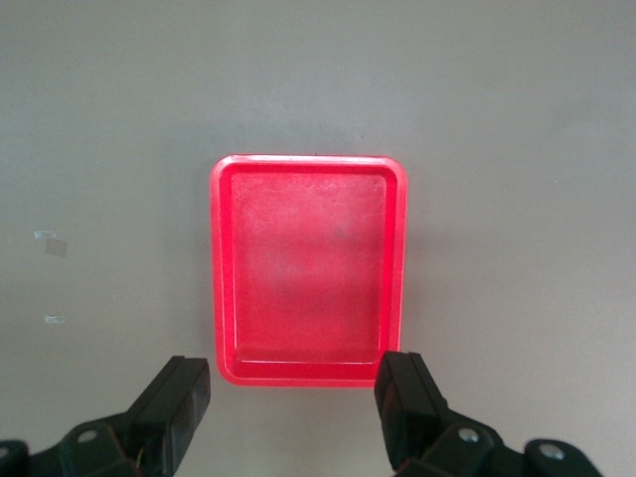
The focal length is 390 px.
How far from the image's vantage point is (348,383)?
562 mm

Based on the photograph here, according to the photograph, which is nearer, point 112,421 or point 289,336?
point 112,421

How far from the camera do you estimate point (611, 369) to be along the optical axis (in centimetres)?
58.6

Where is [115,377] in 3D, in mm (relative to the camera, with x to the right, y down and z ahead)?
(-320, 214, 596)

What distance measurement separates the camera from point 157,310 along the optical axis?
0.578 metres

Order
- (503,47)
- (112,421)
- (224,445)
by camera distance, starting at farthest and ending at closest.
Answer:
1. (224,445)
2. (503,47)
3. (112,421)

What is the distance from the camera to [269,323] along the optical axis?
0.577m

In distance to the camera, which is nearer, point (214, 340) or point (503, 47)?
point (503, 47)

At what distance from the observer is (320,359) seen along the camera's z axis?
0.586m

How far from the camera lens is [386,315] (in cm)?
56.4

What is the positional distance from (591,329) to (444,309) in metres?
0.227

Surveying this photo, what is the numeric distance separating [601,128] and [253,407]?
65.1cm

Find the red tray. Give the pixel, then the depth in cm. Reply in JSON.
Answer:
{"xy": [308, 268], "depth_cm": 56.3}

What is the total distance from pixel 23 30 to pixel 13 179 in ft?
0.663

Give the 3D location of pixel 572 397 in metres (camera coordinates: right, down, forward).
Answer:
(0.394, 0.247, 0.595)

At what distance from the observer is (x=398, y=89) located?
52.1 centimetres

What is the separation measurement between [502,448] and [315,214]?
16.94 inches

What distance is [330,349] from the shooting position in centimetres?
58.3
